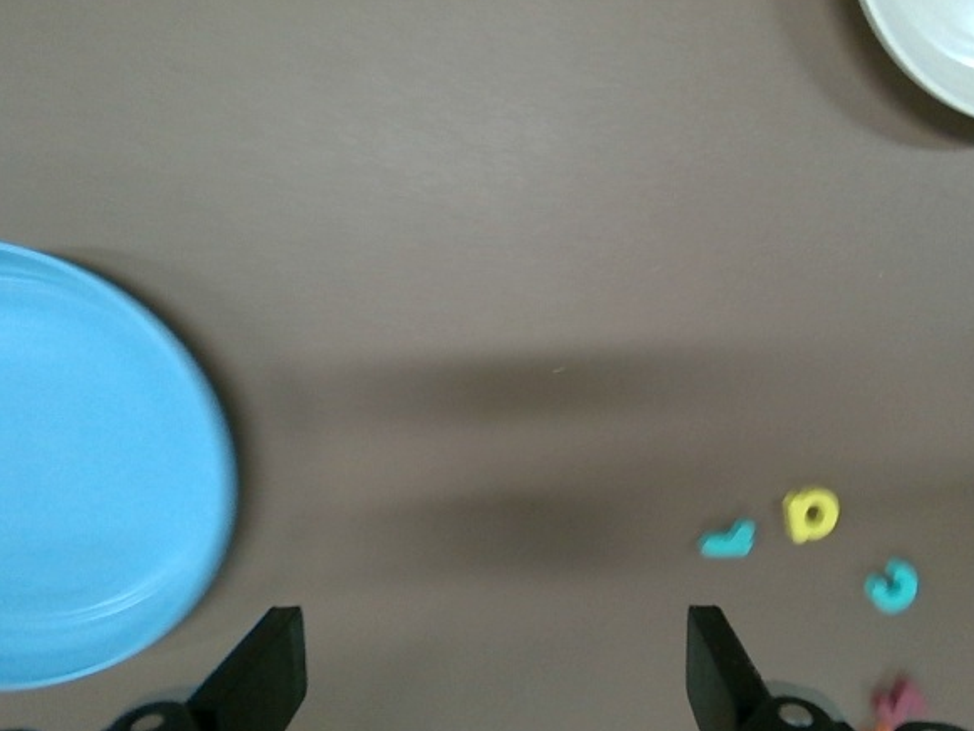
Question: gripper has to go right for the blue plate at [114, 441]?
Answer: nope

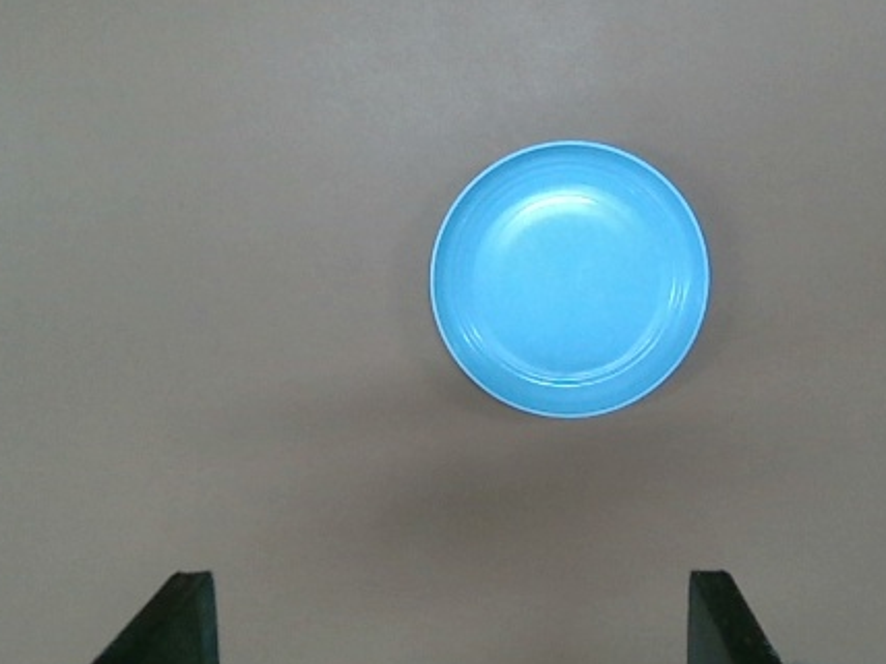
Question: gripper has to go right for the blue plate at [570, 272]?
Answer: yep

